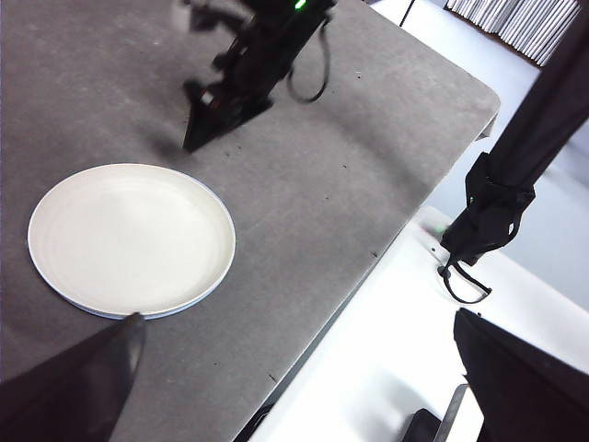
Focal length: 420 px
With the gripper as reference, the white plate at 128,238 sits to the left.
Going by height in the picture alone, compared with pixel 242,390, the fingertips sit higher.
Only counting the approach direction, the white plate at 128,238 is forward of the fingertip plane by 32.8 centimetres.
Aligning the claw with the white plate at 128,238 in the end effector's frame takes 19.5 centimetres to the left and 11.2 centimetres down.
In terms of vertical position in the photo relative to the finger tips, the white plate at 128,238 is further up.
